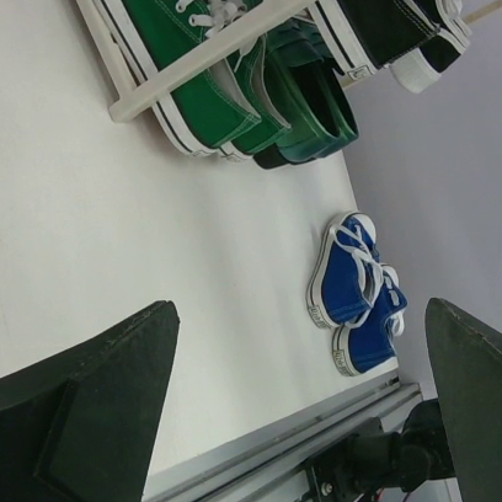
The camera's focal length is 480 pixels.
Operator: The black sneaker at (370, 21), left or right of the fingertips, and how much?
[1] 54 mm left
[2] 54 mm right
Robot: 2
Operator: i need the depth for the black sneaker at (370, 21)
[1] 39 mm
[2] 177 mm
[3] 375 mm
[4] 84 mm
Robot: 3
